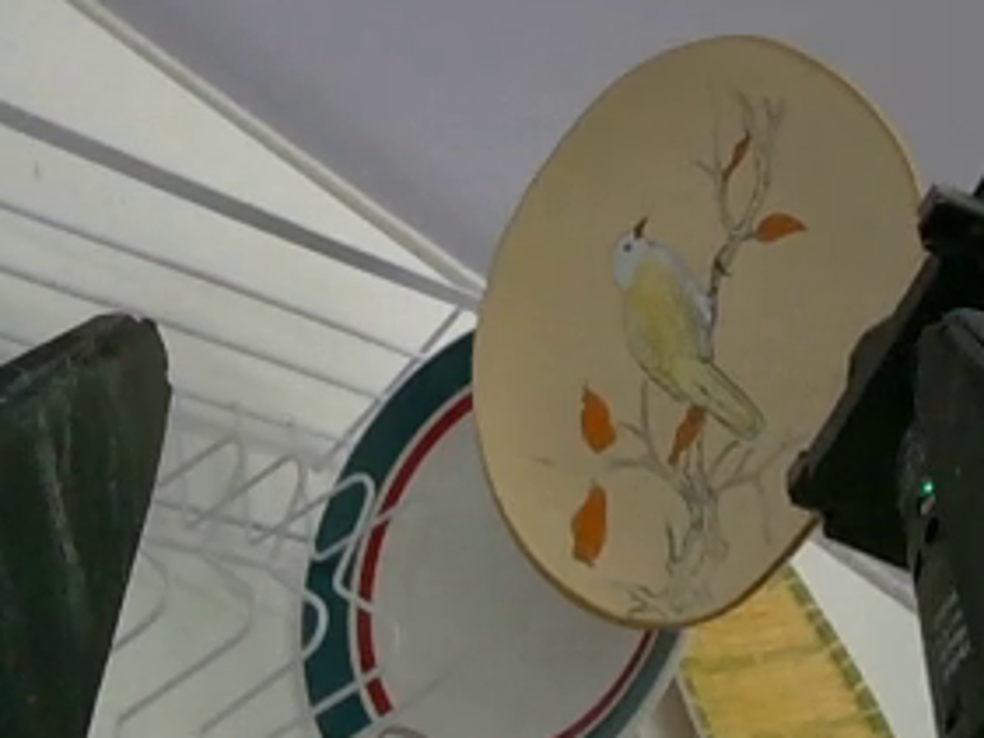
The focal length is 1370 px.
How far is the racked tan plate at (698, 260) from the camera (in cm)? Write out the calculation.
Actual span ≈ 19.9 cm
Opposite edges: (569, 592), (793, 49)
Span in the image = √((793 - 569)² + (592 - 49)²) = 587 px
Depth = focal length · actual span / span in the image = 1370 · 19.9 / 587 = 46.4 cm
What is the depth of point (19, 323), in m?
0.575
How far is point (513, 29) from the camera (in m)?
0.781
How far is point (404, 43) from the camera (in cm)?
78.9
